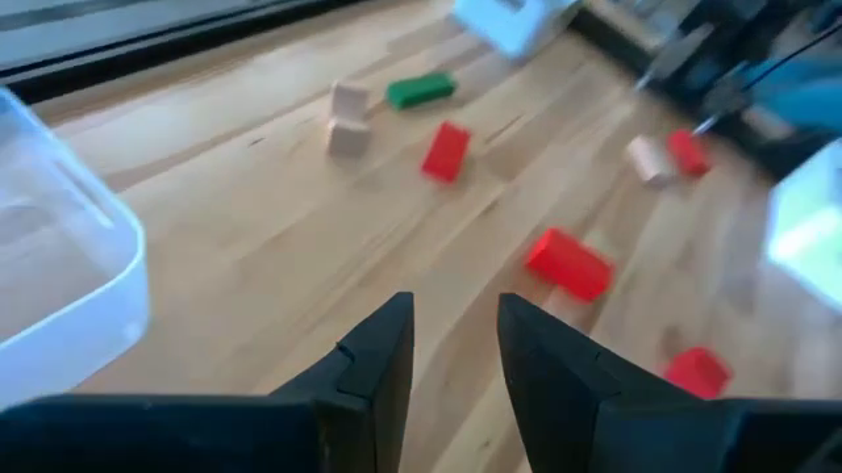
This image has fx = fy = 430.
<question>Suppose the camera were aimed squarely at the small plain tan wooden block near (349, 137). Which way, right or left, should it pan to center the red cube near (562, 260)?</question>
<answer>Right.</answer>
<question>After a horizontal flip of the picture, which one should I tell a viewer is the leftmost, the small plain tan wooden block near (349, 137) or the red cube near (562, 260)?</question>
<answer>The red cube.</answer>
